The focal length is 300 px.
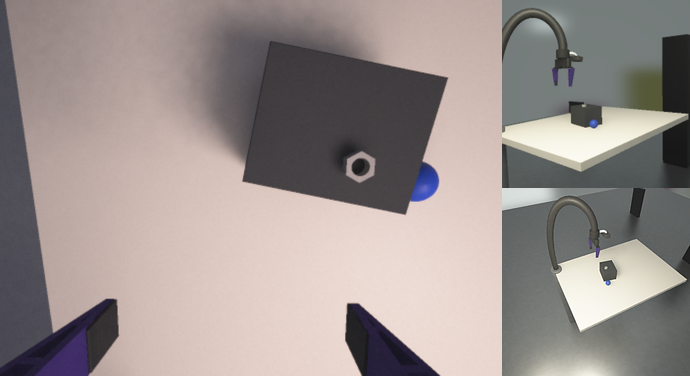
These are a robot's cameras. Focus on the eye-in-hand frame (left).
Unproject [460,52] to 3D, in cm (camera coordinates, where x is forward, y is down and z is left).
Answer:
(28.4, -13.0, -20.0)

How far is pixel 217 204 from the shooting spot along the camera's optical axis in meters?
0.319

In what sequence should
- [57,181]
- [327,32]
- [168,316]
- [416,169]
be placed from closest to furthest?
[416,169]
[327,32]
[57,181]
[168,316]

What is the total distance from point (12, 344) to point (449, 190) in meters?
1.915

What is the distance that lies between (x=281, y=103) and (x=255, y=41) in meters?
0.114

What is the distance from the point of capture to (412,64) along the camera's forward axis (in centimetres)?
28.8

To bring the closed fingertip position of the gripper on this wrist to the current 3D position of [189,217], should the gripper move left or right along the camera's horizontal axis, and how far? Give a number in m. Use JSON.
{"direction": "left", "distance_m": 0.058}

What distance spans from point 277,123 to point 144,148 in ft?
0.533

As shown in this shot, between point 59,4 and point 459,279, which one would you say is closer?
point 59,4

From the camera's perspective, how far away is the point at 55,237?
0.332 meters

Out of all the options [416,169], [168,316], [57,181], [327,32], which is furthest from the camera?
[168,316]

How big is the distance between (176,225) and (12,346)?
171.1 cm

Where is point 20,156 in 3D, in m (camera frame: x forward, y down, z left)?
(1.269, -0.136, 0.983)

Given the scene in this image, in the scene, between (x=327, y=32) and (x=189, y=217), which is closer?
(x=327, y=32)

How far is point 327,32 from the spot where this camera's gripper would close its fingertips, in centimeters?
27.1

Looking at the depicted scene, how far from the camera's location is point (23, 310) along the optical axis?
1.402 metres

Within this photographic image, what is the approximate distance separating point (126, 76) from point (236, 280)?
244 mm

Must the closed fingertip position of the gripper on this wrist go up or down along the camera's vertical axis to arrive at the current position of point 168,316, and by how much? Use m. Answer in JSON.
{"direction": "down", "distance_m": 0.092}

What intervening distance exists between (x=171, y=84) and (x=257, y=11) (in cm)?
10.8

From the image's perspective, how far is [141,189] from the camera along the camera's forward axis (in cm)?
31.9

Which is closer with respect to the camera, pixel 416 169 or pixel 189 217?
pixel 416 169

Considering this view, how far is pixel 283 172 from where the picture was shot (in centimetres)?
22.0

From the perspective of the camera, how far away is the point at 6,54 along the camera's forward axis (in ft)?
3.921

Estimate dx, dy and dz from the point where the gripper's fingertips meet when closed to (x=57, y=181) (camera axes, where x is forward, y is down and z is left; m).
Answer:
(0.190, -0.065, 0.199)

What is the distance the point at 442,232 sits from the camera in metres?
0.317

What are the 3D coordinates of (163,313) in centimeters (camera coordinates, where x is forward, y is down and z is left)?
(34.4, 14.5, 10.1)

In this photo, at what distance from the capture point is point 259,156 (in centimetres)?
21.9
